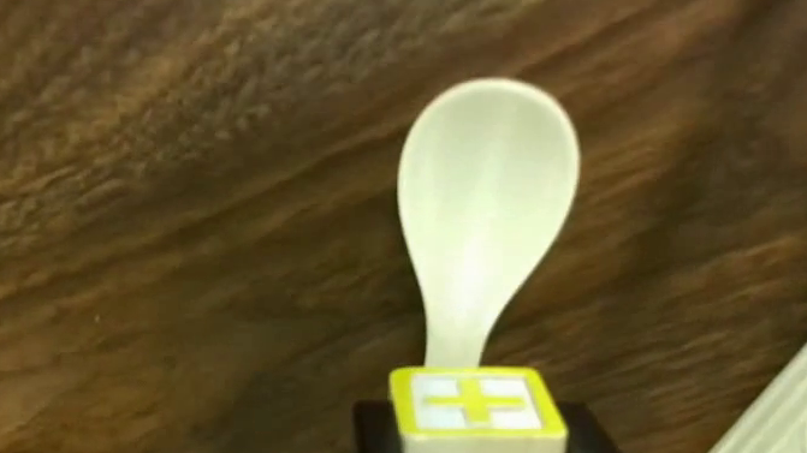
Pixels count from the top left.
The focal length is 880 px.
For the spoon at (488, 154), the width is 3.4 cm.
The maximum extent of the spoon at (488, 154) is roughly 5.5 cm.
The distance between the camera and the spoon at (488, 154) comes out to 18.3 cm.
